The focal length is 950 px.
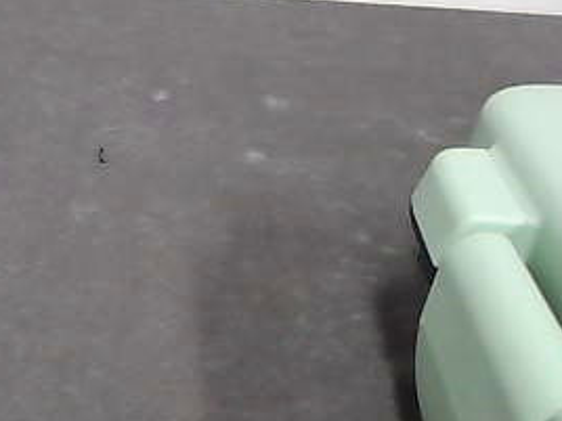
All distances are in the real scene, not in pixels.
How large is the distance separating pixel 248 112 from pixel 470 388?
292mm

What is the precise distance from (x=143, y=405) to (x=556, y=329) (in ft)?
0.427

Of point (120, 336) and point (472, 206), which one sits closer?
point (472, 206)

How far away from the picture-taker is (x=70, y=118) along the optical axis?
1.587 ft

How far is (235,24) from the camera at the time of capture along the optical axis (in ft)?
2.109

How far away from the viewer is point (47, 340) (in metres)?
0.323

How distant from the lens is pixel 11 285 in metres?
0.348

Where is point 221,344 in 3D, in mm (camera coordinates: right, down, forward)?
(-21, 48, 336)

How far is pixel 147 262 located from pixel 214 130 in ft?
0.442

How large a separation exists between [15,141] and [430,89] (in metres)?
0.252

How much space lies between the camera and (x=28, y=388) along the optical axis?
0.985ft

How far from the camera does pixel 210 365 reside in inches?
12.79

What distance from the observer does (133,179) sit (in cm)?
43.5

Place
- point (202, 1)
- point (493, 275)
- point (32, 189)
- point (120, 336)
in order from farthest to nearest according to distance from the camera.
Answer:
point (202, 1) → point (32, 189) → point (120, 336) → point (493, 275)

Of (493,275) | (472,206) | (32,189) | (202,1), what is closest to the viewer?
(493,275)

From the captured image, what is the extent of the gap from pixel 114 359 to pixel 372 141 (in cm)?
22.8

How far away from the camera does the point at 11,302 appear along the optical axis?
0.339 metres

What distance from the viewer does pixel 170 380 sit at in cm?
31.5

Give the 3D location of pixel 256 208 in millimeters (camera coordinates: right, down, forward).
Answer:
(-11, -1, 427)

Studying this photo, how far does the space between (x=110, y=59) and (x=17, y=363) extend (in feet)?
0.948

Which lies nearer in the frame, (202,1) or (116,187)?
(116,187)

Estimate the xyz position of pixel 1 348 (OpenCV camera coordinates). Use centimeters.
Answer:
(-9.5, 4.7, 31.5)

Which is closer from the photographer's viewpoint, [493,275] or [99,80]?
[493,275]
